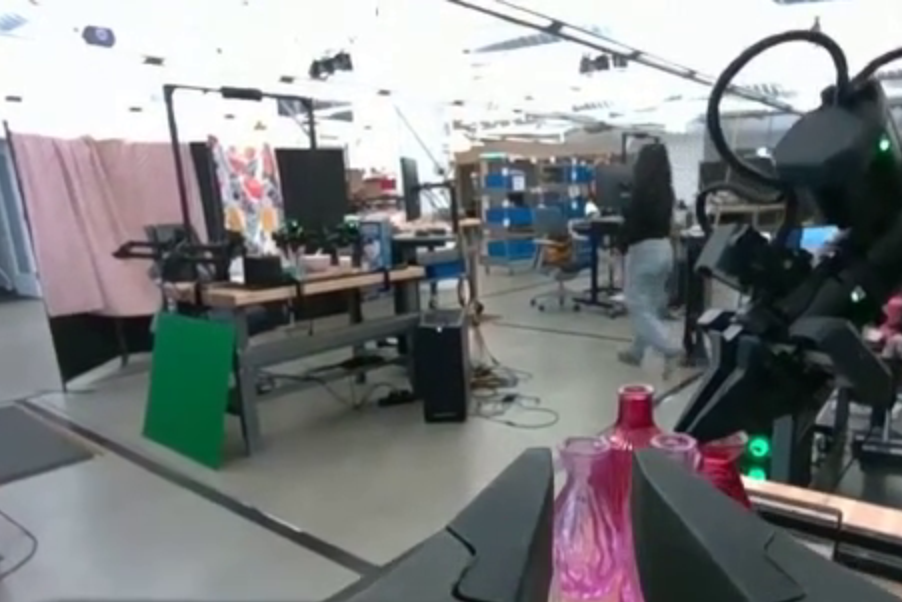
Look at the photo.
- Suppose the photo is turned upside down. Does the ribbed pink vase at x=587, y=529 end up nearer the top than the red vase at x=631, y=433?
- yes
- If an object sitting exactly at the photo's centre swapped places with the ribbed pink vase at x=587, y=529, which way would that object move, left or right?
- right
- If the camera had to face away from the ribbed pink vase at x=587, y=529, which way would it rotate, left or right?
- left
